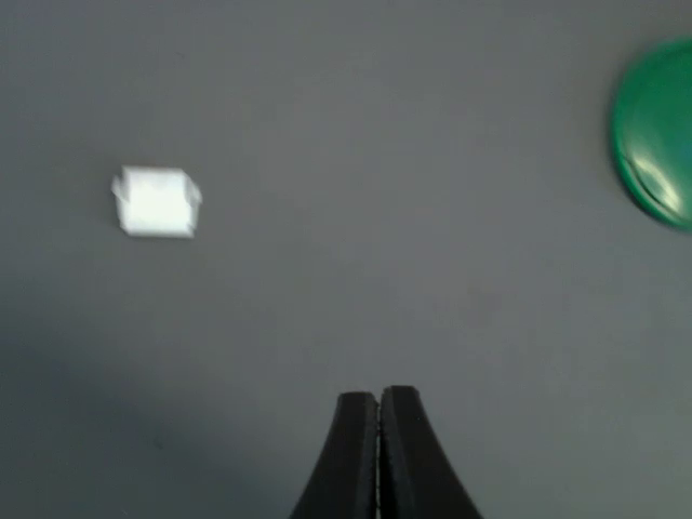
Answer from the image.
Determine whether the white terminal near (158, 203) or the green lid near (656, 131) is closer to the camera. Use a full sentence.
Of the white terminal near (158, 203) and the green lid near (656, 131), the one in front from the camera's view is the white terminal.
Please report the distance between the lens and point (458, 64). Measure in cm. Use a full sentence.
Measured from the camera, point (458, 64) is 29.4 centimetres away.
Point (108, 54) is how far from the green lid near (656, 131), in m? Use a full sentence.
Point (108, 54) lies at a distance from the green lid near (656, 131) of about 0.244 metres.
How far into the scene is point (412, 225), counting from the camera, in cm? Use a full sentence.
Point (412, 225) sits 28.8 centimetres from the camera.
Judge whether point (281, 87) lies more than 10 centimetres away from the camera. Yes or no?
Yes.
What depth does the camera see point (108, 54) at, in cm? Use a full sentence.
Looking through the camera, point (108, 54) is about 26.6 centimetres away.
